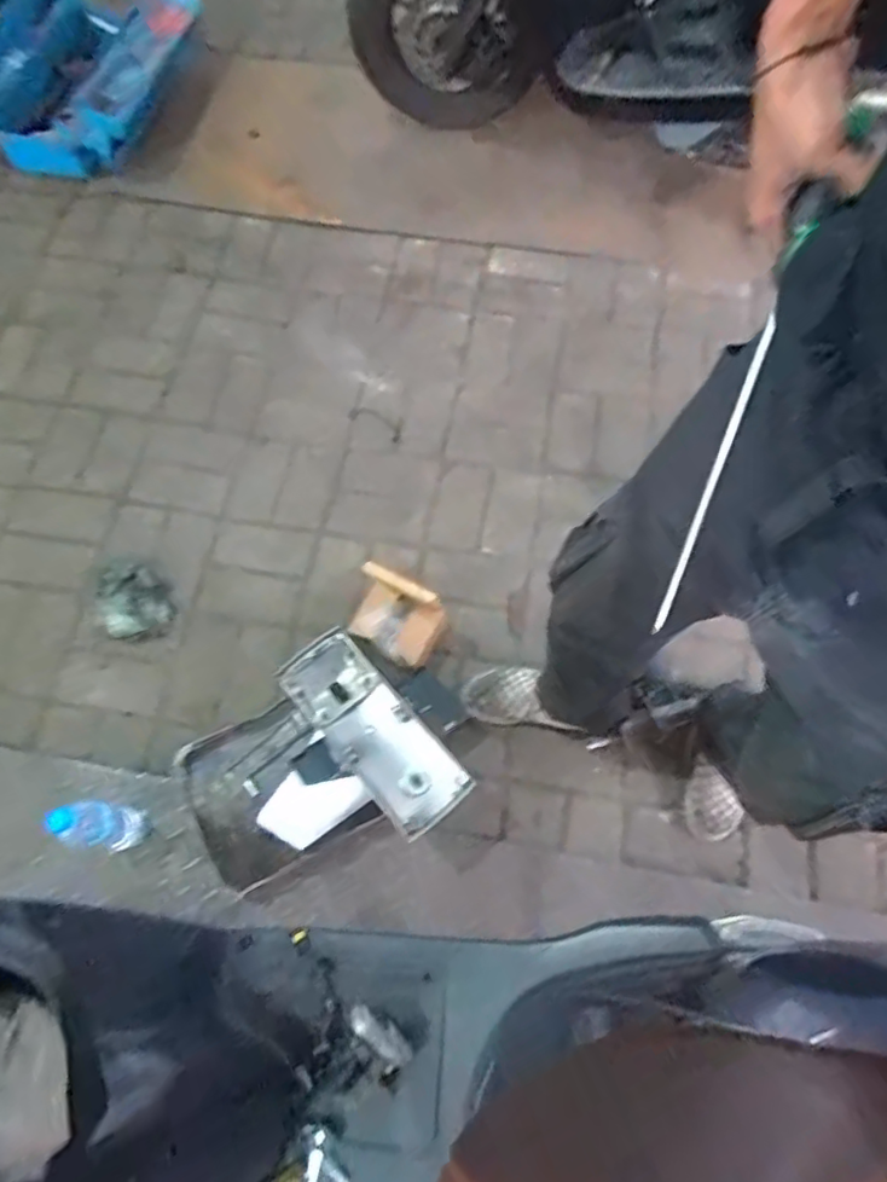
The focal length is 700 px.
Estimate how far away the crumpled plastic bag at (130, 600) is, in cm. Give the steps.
Edges: (94, 607), (176, 607)
Real span ≈ 15.9 cm
Apparent span = 176 - 94 = 82 px
Depth = focal length × real span / apparent span = 700 × 15.9 / 82 = 135.7 cm
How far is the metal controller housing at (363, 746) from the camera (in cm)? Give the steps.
Edges: (299, 652), (444, 818)
Real span ≈ 36.5 cm
Apparent span = √((444 - 299)² + (818 - 652)²) = 220 px
Depth = focal length × real span / apparent span = 700 × 36.5 / 220 = 116.1 cm
